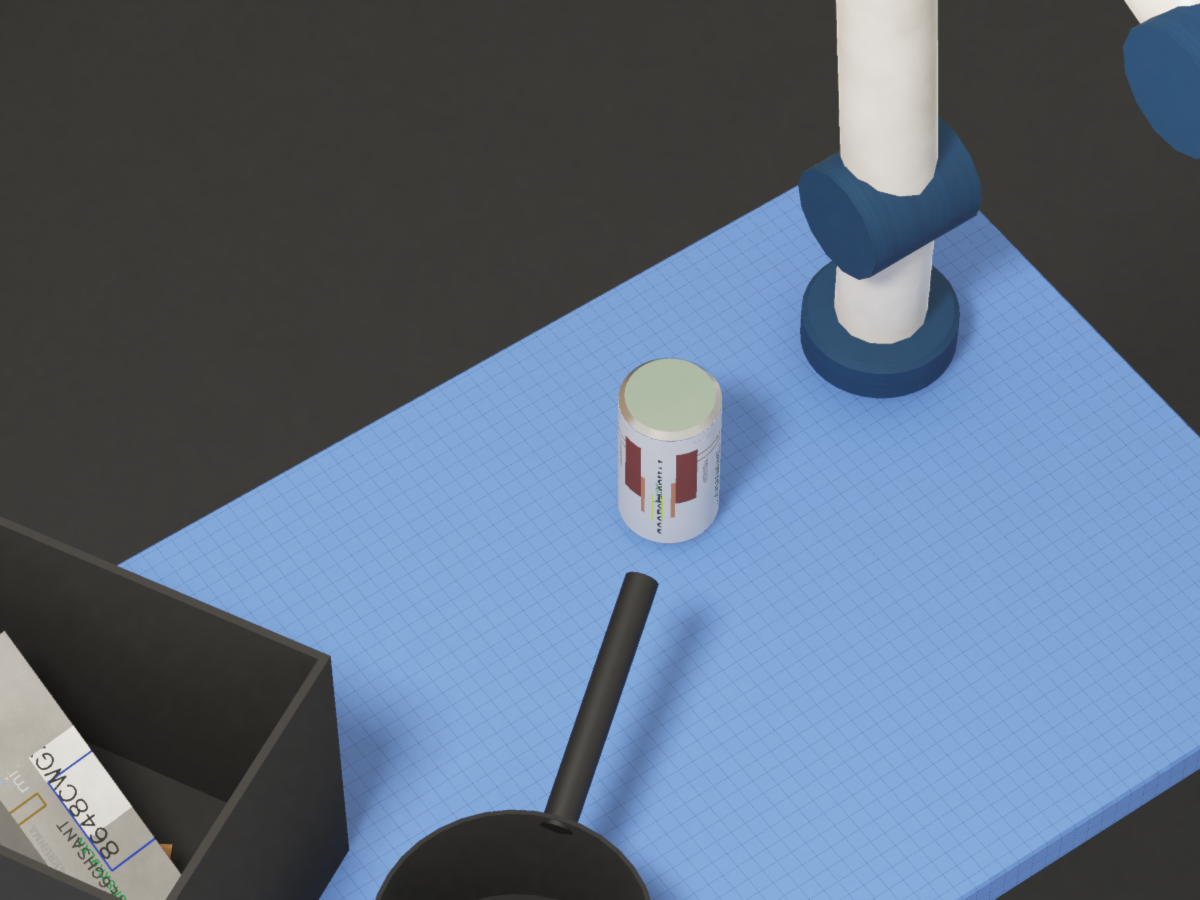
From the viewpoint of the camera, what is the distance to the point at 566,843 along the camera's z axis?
2658 mm

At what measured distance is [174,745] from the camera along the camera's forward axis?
8.956 feet

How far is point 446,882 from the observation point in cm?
268.3

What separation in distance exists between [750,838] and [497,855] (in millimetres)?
169

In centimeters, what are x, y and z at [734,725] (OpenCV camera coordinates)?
(8.5, 17.5, 279.2)

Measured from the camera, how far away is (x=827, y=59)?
4311mm

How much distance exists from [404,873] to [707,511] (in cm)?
36.2

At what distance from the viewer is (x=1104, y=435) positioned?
9.596 feet

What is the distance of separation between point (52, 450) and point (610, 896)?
1481 mm

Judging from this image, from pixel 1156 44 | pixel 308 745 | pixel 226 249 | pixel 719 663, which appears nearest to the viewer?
pixel 1156 44

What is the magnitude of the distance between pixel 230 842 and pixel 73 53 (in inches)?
75.83

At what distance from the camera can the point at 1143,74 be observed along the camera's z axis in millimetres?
2387

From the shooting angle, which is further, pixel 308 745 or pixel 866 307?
pixel 866 307

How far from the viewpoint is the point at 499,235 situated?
4.183 m

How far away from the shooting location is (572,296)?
4.139 meters

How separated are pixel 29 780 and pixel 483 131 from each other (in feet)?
5.711

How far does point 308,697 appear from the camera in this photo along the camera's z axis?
8.371 feet

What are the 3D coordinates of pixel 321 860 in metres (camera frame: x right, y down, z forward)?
(-0.170, 0.251, 2.693)

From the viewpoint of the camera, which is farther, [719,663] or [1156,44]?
[719,663]

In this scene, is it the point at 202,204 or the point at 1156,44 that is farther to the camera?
the point at 202,204

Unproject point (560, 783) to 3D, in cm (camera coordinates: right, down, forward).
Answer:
(-2.4, 20.1, 265.3)

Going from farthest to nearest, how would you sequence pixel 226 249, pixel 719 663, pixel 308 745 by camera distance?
pixel 226 249
pixel 719 663
pixel 308 745

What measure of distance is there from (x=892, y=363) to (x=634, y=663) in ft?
0.907
